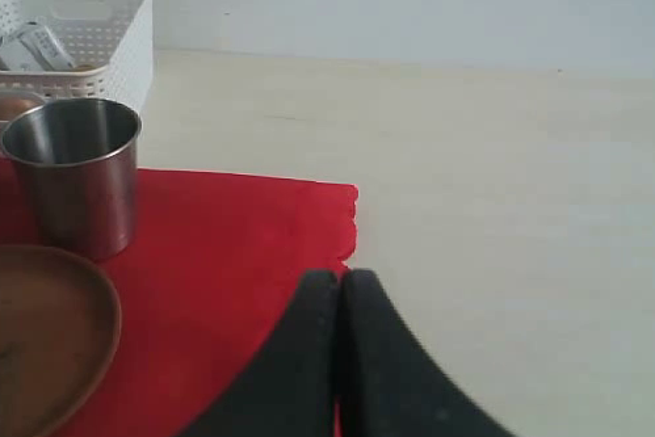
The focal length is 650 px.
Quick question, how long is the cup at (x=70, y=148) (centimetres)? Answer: ~9.1 centimetres.
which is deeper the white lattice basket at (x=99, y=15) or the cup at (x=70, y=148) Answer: The white lattice basket.
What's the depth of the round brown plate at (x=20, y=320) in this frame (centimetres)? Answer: ~34.8 centimetres.
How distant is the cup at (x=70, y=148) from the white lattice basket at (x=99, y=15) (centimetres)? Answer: ~25.4 centimetres.
